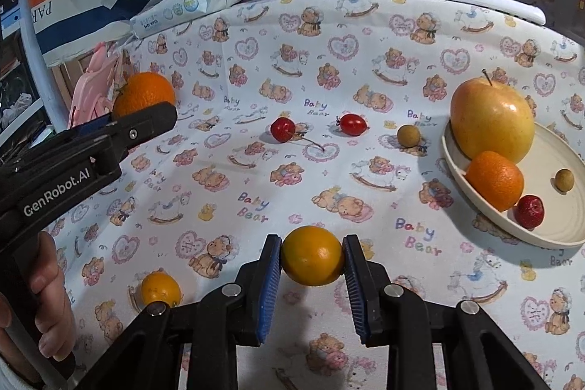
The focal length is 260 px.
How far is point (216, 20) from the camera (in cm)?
28.8
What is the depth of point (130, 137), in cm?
10.7
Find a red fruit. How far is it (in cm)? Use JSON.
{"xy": [352, 123], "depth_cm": 25.8}
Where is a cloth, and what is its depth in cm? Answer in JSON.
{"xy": [315, 48], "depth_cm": 28.2}
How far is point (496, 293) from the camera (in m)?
0.124
